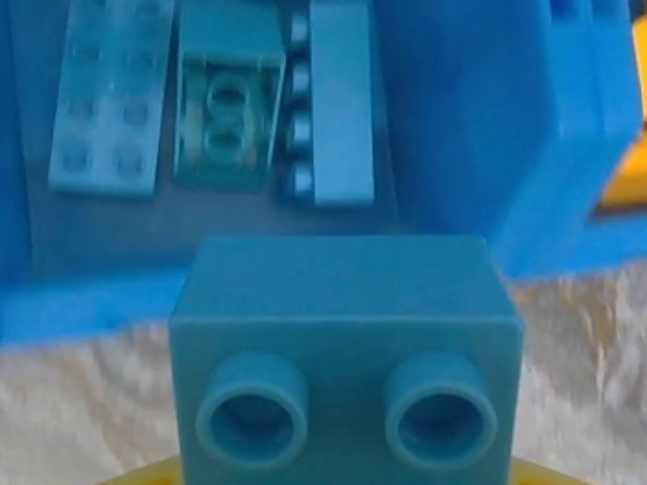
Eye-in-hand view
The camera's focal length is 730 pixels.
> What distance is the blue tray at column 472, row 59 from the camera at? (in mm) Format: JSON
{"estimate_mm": 183}
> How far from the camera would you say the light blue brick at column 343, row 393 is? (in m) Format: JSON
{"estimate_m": 0.066}
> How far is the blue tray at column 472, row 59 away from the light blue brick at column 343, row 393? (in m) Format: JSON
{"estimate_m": 0.136}
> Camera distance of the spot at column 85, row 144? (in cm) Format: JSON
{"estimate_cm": 22.0}
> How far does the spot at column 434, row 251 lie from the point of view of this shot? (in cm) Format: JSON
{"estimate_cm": 7.7}
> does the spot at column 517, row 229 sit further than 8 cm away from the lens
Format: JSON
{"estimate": true}
